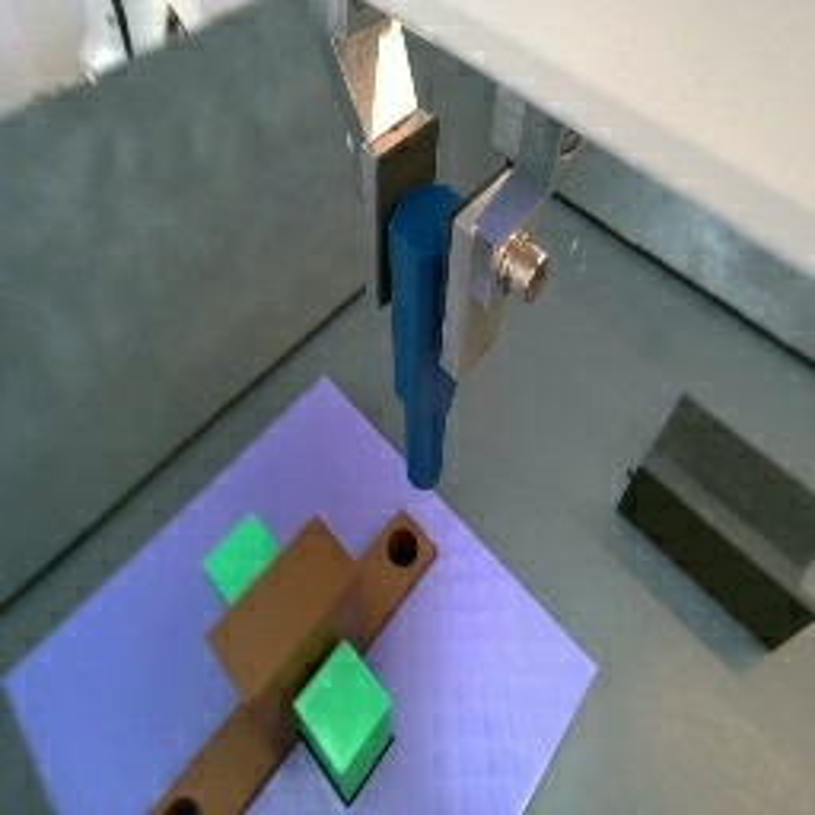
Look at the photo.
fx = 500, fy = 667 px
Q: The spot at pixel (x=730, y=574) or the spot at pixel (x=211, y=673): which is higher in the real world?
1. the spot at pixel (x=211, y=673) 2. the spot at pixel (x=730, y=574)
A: 1
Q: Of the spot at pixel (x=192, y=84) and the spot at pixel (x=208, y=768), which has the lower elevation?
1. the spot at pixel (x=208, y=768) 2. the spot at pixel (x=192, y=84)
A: 1
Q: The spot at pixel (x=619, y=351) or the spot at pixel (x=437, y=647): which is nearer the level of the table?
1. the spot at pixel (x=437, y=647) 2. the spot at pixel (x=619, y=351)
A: 2
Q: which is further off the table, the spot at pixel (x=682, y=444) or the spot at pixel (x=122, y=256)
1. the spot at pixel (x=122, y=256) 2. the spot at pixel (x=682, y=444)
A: 1
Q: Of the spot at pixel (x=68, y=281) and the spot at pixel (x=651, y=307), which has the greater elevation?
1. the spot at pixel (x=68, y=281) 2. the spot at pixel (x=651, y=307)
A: 1
